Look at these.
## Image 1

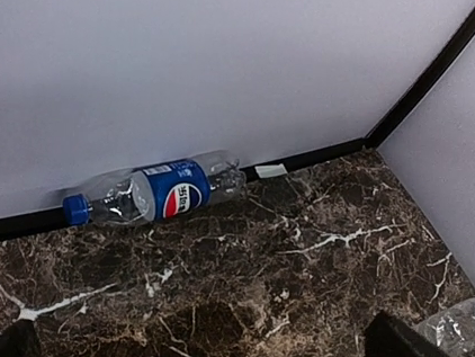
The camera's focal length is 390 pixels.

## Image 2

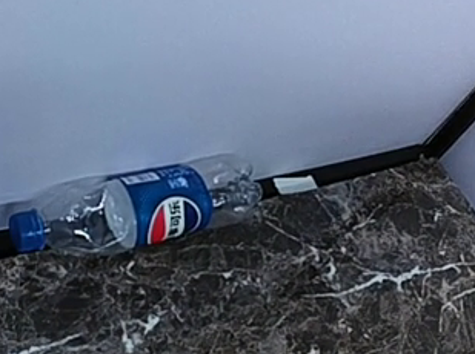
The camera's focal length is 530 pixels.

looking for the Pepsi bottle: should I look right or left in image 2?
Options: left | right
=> left
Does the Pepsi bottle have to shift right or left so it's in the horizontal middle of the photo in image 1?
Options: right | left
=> right
